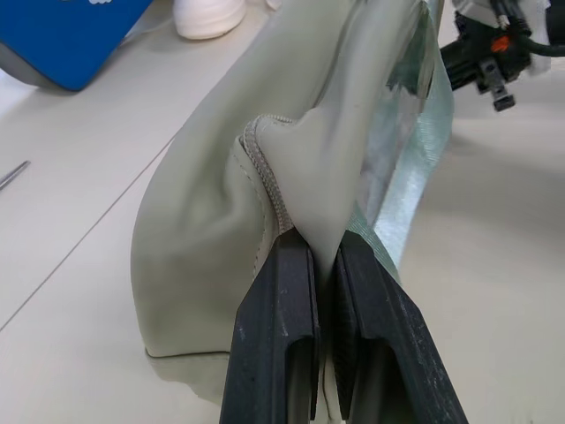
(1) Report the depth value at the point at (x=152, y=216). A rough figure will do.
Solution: 11 cm.
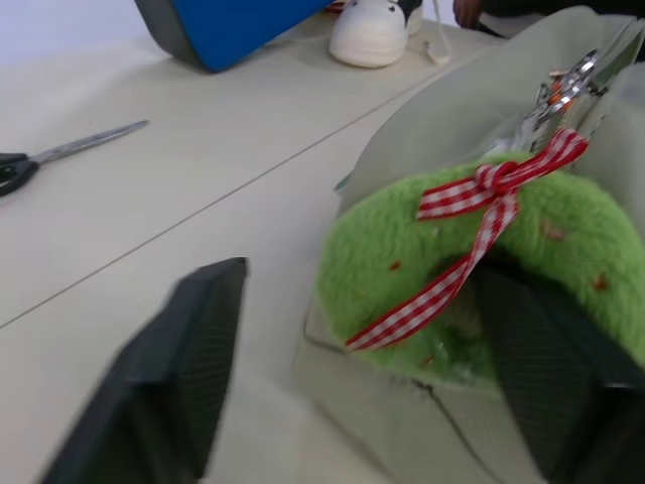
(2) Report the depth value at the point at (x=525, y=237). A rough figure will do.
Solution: 8 cm.
